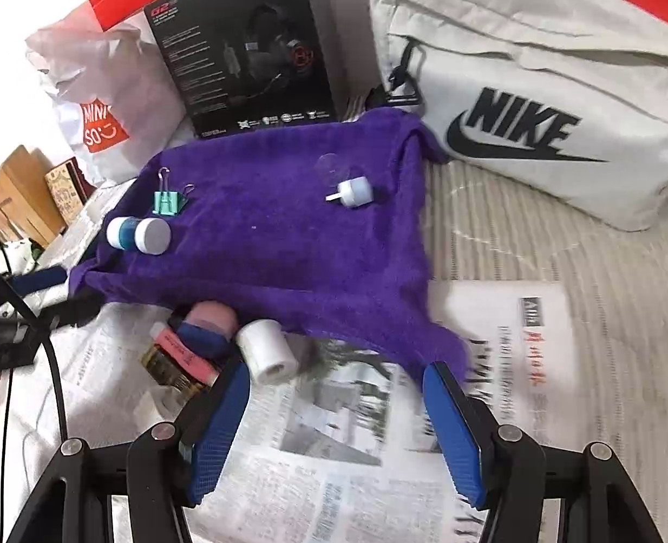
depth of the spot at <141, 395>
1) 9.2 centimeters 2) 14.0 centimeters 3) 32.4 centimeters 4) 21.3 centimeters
4) 21.3 centimeters
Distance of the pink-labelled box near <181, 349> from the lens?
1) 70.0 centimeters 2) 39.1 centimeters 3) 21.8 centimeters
3) 21.8 centimeters
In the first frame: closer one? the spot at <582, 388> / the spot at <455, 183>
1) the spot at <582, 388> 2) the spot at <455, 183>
1) the spot at <582, 388>
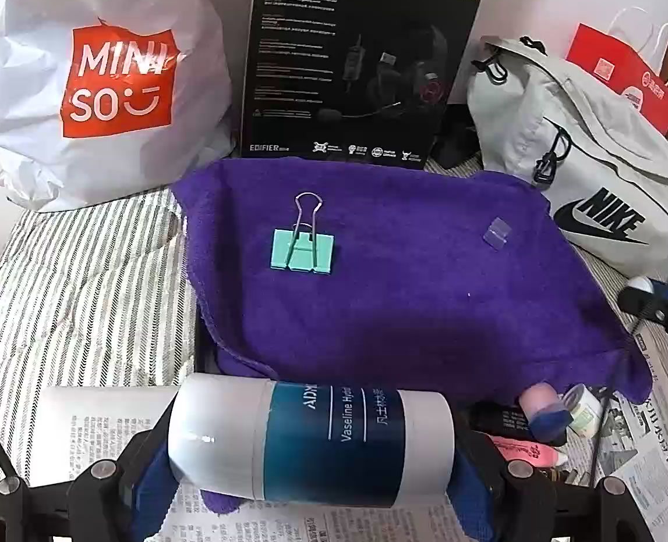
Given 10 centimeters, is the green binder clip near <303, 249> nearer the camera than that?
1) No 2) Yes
1) No
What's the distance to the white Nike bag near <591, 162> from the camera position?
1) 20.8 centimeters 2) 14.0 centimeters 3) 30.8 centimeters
3) 30.8 centimeters
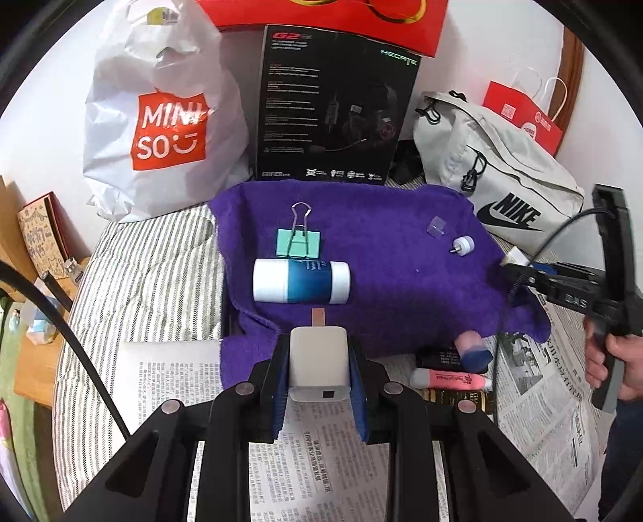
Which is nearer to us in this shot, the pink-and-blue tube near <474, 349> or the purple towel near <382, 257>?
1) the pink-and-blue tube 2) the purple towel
1) the pink-and-blue tube
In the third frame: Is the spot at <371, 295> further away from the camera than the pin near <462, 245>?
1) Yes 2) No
2) No
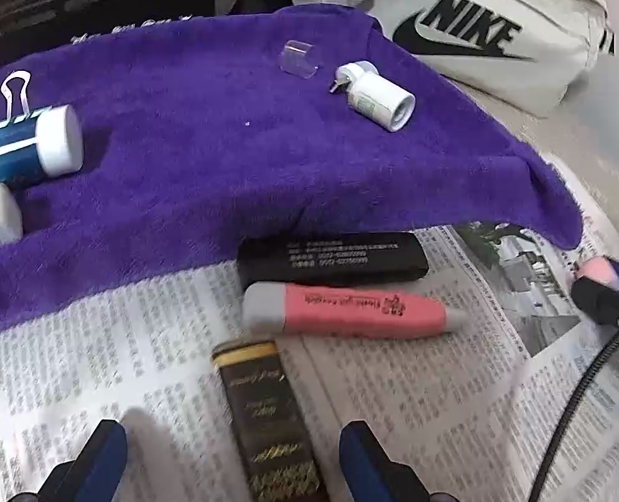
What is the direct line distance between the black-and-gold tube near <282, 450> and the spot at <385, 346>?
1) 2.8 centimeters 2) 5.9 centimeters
2) 5.9 centimeters
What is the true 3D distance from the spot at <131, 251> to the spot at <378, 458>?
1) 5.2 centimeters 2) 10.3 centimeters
2) 10.3 centimeters
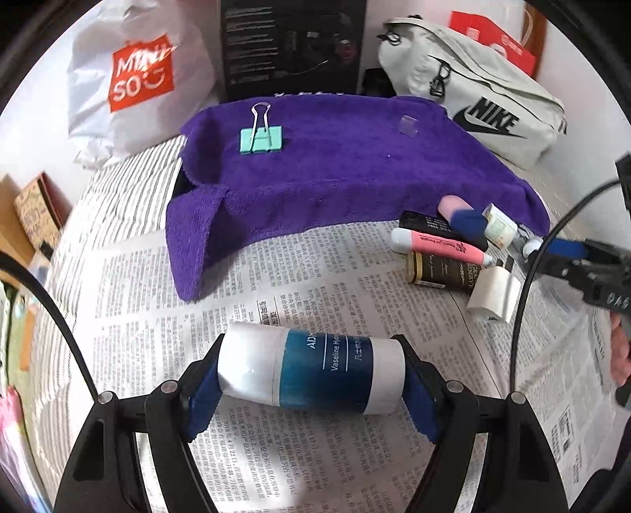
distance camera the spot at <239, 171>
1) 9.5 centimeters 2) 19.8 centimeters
2) 19.8 centimeters
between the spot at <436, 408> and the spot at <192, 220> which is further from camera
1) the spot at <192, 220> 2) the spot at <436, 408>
1) the spot at <192, 220>
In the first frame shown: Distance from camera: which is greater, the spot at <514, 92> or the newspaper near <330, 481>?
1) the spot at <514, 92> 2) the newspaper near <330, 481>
1) the spot at <514, 92>
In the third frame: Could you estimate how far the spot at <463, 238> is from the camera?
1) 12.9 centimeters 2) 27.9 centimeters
2) 27.9 centimeters
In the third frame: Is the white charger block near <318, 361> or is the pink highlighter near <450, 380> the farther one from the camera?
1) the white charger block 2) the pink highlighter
2) the pink highlighter
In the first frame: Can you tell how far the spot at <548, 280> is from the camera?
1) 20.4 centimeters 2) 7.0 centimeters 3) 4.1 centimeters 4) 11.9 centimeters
1) 20.4 centimeters
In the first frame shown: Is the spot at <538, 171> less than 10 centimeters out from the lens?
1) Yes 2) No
2) No
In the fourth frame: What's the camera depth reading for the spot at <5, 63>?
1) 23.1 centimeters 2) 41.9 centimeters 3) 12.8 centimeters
1) 23.1 centimeters
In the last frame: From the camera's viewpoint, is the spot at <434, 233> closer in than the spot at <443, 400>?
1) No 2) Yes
1) No
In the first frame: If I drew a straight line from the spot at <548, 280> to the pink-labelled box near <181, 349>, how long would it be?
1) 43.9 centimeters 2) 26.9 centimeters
2) 26.9 centimeters
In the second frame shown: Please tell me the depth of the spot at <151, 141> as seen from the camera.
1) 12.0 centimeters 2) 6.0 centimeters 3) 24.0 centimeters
3) 24.0 centimeters
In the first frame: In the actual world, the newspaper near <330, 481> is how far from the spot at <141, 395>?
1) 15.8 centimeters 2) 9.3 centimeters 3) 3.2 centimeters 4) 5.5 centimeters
1) 15.8 centimeters
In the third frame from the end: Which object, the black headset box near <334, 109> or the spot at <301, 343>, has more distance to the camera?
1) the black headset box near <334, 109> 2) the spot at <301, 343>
1) the black headset box near <334, 109>
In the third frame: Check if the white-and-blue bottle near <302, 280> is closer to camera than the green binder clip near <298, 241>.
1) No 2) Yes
2) Yes
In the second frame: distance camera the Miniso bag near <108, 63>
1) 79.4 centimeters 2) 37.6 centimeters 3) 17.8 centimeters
3) 17.8 centimeters
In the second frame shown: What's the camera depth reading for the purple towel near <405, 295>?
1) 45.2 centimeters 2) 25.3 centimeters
2) 25.3 centimeters
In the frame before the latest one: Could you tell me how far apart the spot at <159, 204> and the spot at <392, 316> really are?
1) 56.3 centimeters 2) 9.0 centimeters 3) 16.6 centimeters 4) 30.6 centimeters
2) 9.0 centimeters
